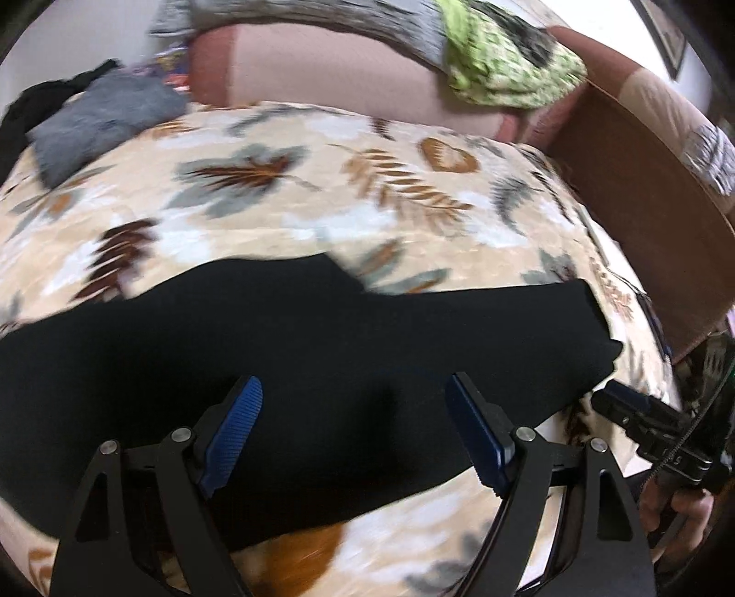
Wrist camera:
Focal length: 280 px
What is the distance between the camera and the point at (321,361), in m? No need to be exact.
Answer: approximately 0.15 m
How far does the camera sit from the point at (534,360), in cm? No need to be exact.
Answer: approximately 19 cm
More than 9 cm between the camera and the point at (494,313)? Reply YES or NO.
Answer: YES
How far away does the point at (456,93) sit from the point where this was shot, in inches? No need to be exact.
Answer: approximately 18 in
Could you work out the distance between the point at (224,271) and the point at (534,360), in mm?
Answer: approximately 228 mm
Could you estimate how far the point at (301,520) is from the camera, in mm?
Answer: approximately 101 mm
